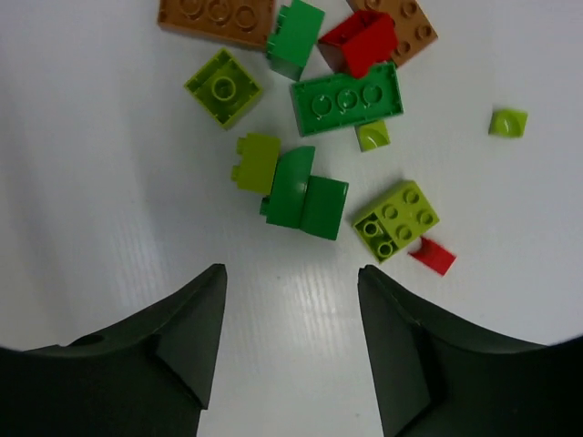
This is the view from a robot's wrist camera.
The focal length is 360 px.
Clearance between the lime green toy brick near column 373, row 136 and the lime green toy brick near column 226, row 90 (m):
0.061 m
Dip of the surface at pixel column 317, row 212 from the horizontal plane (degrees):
34°
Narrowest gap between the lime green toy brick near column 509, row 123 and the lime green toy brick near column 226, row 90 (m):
0.151 m
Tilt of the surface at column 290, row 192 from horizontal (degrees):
4°
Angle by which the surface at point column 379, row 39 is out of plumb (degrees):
62°
